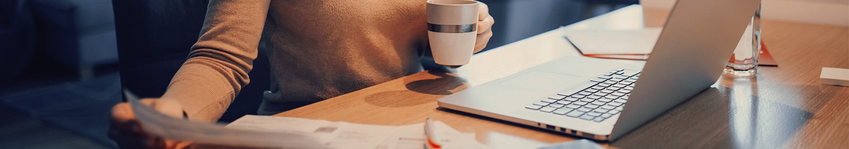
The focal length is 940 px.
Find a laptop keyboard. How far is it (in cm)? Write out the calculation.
Pixel: (592, 97)
Endpoints: (525, 107), (639, 79)
Size in pixels = sqrt((639 - 525)**2 + (107 - 79)**2) = 117 px
Actual size ~ 17.0 cm
Distance = focal length * actual size / size in pixels = 940 * 17.0 / 117 = 136.6 cm
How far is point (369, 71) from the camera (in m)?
1.723
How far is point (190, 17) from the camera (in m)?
1.902
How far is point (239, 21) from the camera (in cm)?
147.3
